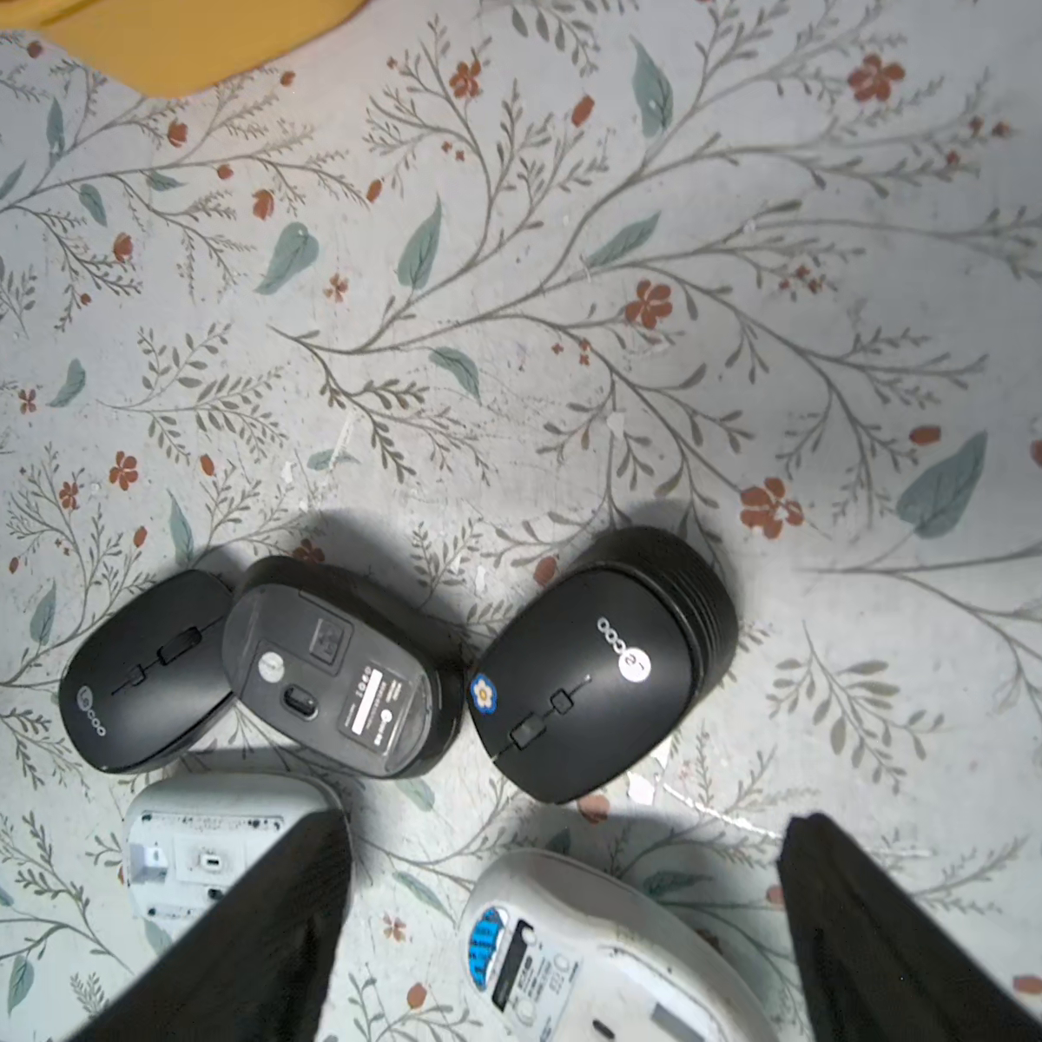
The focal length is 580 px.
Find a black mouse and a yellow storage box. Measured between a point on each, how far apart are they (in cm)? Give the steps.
Black mouse: pixel (147, 689), depth ≈ 23.3 cm
Yellow storage box: pixel (170, 45), depth ≈ 21.3 cm
Offset in the image plane ≈ 22.6 cm
Depth offset = 23.3 - 21.3 = 2.0 cm
Straight-line distance = √(offset in the image plane² + depth offset²) = √(22.6² + 2.0²) = 22.7 cm
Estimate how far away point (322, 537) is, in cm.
24.2
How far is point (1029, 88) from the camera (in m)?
0.17
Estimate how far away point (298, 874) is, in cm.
8.0
